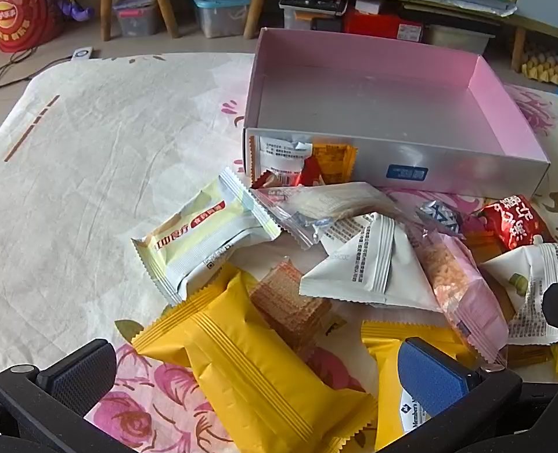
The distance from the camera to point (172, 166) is 345 millimetres.
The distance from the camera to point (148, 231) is 299 millimetres.
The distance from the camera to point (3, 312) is 244 millimetres.
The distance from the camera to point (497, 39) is 1289 millimetres.
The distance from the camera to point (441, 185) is 328 millimetres.
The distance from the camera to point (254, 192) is 285 millimetres.
